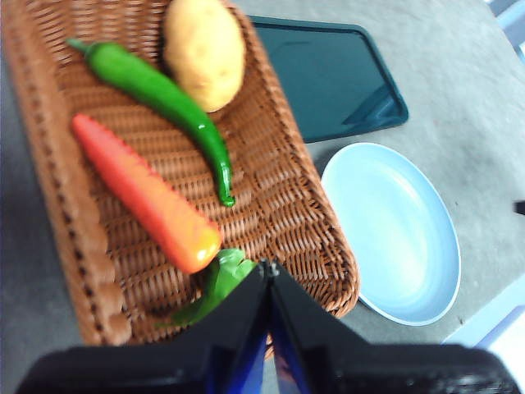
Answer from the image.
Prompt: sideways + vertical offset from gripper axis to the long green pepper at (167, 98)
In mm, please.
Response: left: 79 millimetres, then up: 42 millimetres

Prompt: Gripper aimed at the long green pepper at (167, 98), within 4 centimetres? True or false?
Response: false

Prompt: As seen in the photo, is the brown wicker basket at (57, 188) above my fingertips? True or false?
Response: true

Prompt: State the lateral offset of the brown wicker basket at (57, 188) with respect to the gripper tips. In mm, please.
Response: left: 118 millimetres

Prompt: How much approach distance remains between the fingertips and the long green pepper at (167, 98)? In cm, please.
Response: 18.5 centimetres

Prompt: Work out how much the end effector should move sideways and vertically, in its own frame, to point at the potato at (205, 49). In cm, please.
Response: left: 4.9 centimetres, then up: 7.8 centimetres

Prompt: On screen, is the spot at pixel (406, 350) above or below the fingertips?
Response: below

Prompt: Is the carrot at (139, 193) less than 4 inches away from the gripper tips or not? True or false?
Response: false

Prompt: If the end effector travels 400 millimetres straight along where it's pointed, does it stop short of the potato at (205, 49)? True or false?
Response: false

